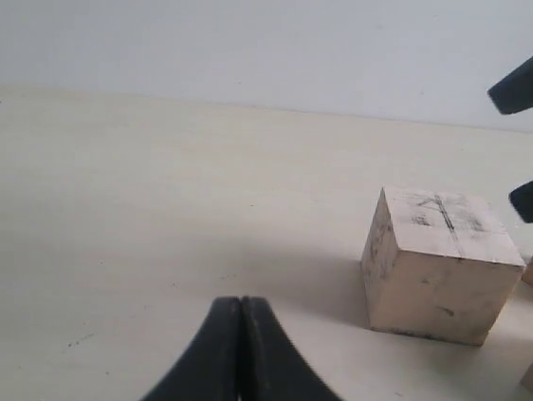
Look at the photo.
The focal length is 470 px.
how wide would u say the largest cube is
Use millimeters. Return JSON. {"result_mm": 110}
